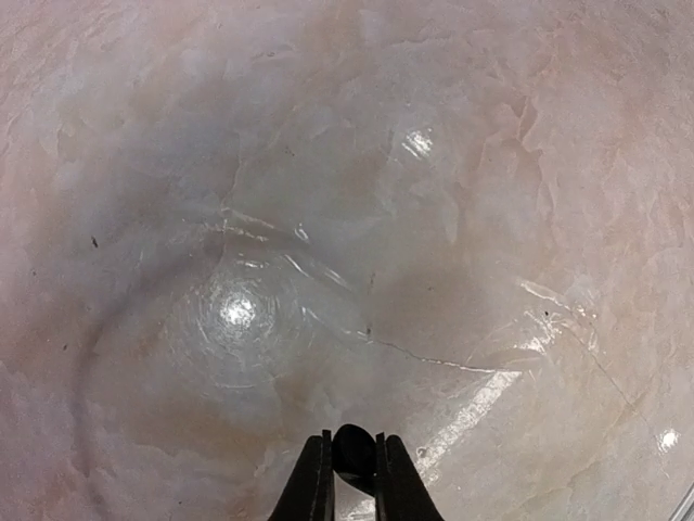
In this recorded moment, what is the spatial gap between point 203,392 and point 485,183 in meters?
0.13

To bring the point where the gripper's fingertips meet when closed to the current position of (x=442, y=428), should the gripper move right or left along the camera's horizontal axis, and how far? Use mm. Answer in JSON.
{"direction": "right", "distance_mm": 33}

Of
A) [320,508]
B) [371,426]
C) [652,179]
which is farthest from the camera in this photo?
[652,179]

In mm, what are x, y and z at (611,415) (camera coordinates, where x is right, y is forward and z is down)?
(114, 130, 67)

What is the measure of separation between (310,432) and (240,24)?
177 millimetres

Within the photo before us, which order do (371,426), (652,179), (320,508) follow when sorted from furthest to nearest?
(652,179)
(371,426)
(320,508)

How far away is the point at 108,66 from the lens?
14.6 centimetres

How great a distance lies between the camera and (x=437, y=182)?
0.14 meters

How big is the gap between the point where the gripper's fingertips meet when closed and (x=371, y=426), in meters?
0.03

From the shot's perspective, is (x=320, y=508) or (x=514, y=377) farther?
(x=514, y=377)

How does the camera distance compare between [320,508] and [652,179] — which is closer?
[320,508]

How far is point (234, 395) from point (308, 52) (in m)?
0.14

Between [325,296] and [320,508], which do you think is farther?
[325,296]

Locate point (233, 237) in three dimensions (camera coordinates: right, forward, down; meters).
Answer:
(-0.042, 0.136, -0.009)

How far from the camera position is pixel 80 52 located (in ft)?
0.48

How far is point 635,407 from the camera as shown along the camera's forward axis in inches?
5.15

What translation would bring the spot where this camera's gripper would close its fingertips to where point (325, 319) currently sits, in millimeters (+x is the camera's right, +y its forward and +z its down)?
(-9, 38, -30)

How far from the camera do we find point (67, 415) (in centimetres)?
12.1

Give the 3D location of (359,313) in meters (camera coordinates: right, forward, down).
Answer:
(0.004, 0.133, 0.018)

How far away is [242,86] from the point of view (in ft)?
0.48

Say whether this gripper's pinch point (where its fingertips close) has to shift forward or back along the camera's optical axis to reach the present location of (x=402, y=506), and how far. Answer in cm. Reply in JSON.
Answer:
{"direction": "back", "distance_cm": 3.4}

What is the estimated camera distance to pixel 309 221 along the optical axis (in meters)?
0.14

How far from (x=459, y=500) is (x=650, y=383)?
10.4cm

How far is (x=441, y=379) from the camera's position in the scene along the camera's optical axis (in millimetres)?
131

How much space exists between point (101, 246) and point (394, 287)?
11.7 centimetres

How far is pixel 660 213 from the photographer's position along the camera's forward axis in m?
0.15

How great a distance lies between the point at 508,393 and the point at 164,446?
5.19 inches
